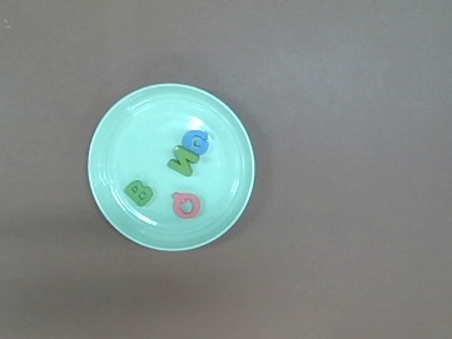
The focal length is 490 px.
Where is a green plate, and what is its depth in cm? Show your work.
Pixel: (112, 131)
Edges: (88, 166), (254, 166)
Size in pixels = 254 − 88 = 166 px
Actual size ≈ 19.8 cm
Depth = focal length × actual size / size in pixels = 490 × 19.8 / 166 = 58.4 cm
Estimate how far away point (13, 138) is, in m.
0.596
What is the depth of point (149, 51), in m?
0.575
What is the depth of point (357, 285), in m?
0.624
